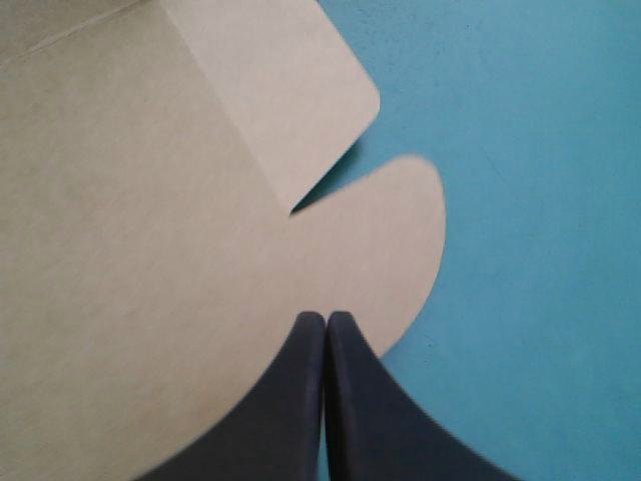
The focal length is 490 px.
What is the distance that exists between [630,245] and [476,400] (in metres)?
0.173

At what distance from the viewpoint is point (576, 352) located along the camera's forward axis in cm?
33.1

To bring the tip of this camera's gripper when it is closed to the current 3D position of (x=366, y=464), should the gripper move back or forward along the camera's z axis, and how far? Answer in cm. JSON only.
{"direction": "back", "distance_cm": 6.0}

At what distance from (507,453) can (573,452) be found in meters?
0.044

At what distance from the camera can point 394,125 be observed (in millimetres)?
376

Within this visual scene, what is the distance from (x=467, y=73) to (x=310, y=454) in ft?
1.287

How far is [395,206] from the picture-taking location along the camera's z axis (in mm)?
348

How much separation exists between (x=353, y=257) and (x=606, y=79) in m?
0.285

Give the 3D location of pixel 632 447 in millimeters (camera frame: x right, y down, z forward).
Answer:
(197, 145, 312)

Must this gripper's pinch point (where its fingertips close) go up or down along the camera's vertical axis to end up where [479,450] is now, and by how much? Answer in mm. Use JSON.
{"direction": "down", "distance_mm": 107}

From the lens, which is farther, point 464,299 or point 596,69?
point 596,69

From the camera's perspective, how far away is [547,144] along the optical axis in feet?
1.286

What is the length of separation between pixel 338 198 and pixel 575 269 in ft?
0.579

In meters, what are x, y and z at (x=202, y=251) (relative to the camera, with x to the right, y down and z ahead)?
(-0.072, 0.021, 0.305)

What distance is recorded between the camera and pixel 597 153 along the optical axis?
0.396 metres

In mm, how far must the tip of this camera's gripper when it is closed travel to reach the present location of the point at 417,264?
223

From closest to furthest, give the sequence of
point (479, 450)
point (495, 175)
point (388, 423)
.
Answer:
point (388, 423)
point (479, 450)
point (495, 175)

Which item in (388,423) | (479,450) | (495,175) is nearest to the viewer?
(388,423)

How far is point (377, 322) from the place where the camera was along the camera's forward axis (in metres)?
0.314

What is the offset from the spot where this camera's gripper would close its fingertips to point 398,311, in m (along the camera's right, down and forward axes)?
(0.050, 0.029, 0.198)

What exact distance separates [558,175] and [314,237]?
200 mm

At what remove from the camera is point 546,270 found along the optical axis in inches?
13.78

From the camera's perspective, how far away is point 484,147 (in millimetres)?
382

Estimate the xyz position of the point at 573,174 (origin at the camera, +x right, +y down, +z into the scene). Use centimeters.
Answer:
(19.6, -3.3, 38.5)

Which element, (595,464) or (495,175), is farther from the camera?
(495,175)

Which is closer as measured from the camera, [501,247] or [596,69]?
[501,247]

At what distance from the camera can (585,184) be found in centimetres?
38.3
